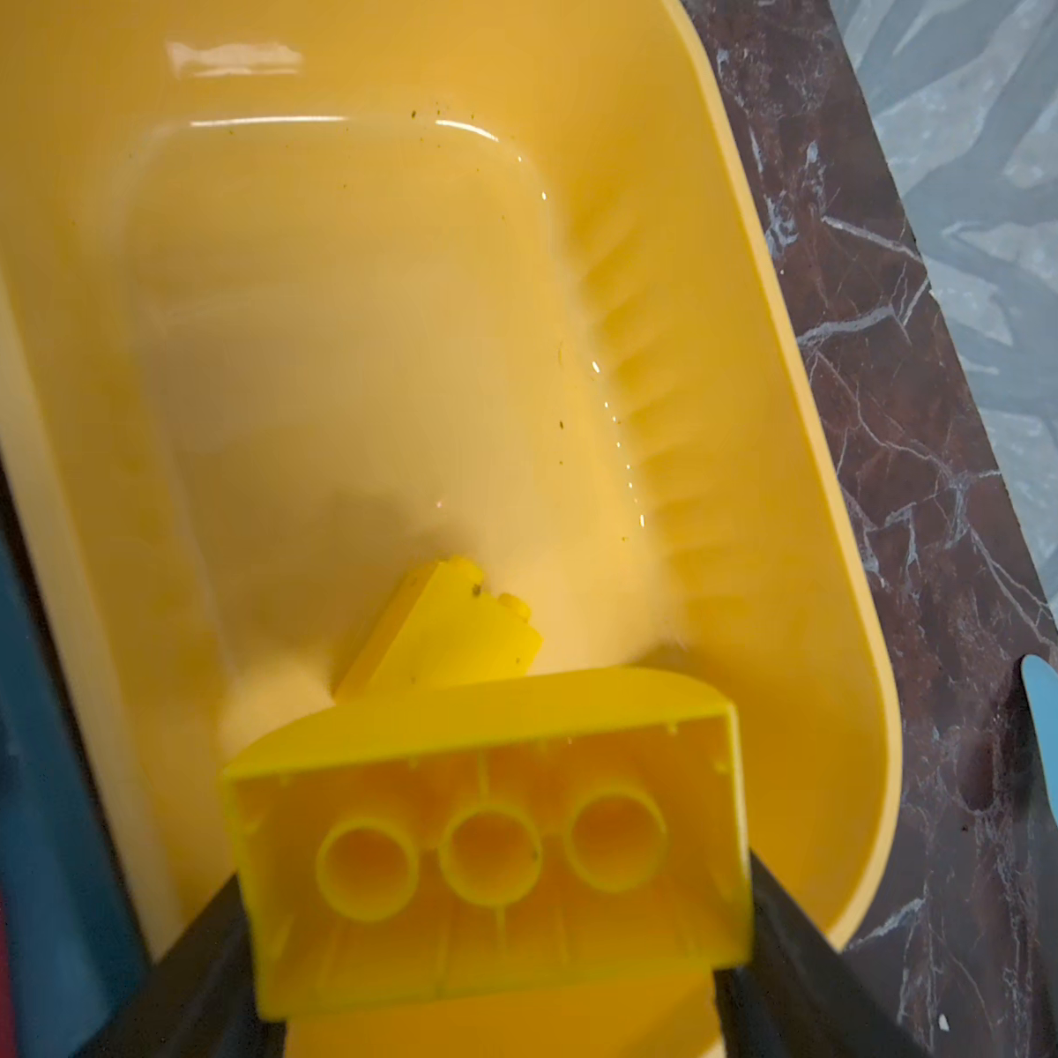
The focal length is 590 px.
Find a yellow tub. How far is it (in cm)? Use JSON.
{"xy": [367, 280], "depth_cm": 17.5}
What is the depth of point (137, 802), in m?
0.083
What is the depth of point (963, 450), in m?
0.318
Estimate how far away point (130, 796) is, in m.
0.082
